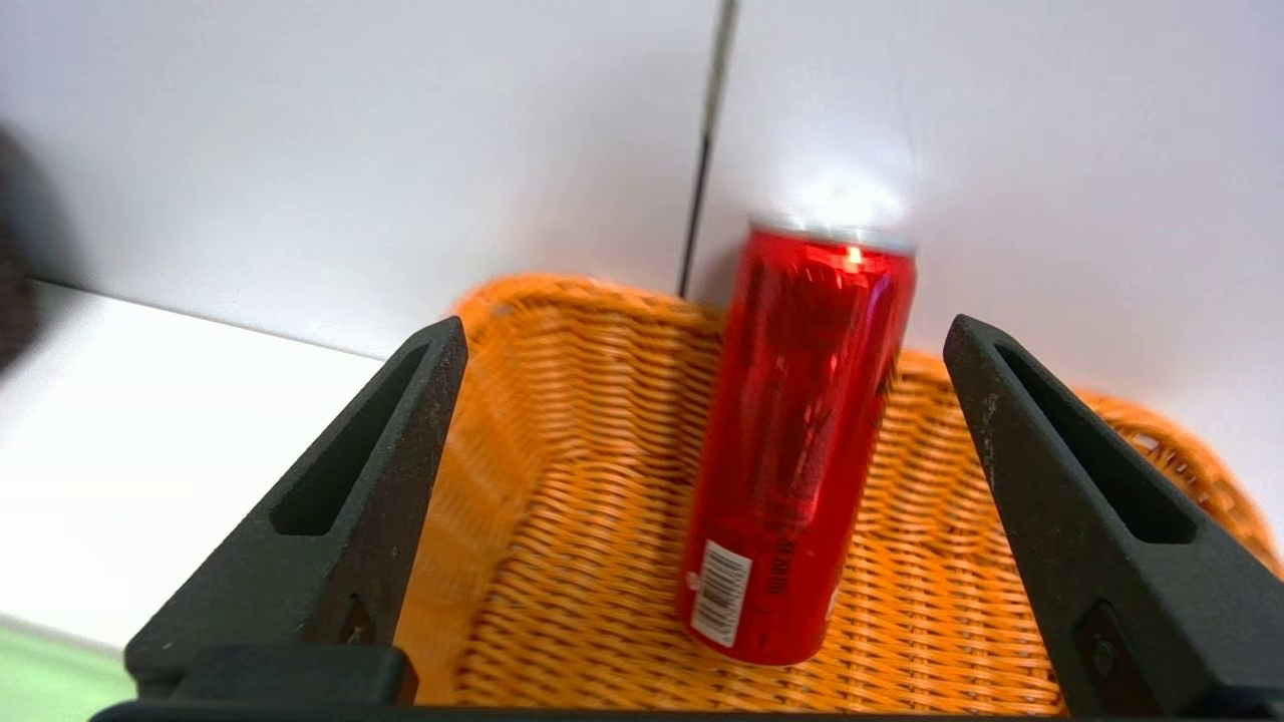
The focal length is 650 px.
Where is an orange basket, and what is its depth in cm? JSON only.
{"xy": [542, 628], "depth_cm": 25.0}
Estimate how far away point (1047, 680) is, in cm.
25.4
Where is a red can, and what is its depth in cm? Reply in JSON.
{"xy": [818, 319], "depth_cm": 19.5}
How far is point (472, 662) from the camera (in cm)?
23.7
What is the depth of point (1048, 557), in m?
0.09
